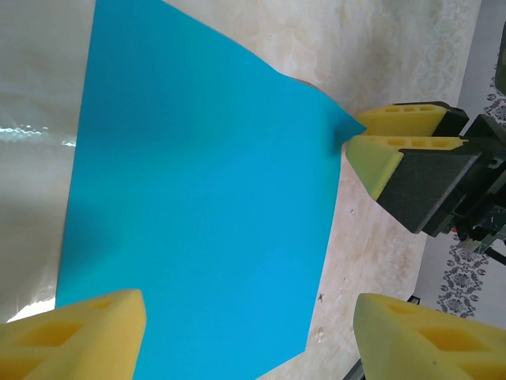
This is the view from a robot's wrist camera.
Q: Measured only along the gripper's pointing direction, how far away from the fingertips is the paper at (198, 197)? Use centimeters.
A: About 5.2 cm
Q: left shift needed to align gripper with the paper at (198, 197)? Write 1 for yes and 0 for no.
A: 1
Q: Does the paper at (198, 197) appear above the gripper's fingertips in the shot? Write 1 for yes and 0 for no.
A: 1
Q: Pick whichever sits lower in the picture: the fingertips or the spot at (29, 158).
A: The fingertips
